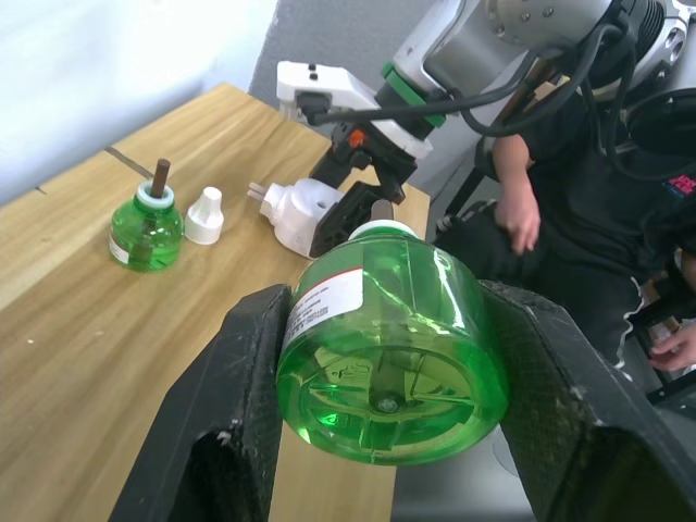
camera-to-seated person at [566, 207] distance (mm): 989
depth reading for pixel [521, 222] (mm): 988
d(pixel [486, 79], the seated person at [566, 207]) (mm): 850
